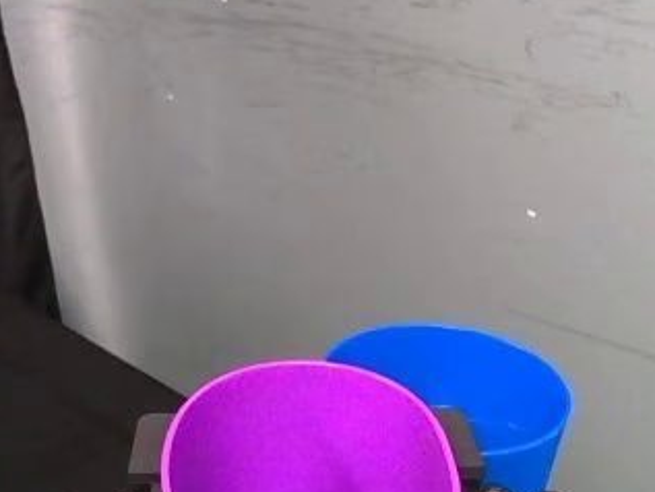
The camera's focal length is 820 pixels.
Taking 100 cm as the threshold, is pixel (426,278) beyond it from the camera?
no
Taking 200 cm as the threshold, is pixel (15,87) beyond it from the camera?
no
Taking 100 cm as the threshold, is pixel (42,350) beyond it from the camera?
no
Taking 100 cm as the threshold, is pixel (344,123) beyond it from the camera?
no
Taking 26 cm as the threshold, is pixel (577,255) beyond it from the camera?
yes
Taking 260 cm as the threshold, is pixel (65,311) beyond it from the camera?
no
